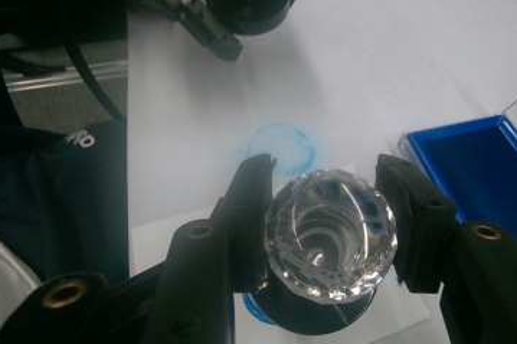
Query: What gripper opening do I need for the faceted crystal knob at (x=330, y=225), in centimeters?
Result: About 3.2 centimeters.
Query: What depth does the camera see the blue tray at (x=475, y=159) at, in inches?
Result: The depth is 8.5 inches.
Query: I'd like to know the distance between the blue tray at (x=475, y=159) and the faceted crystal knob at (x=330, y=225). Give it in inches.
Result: It comes to 7.1 inches.
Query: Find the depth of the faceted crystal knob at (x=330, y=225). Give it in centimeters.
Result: Roughly 8.0 centimeters from the viewpoint.
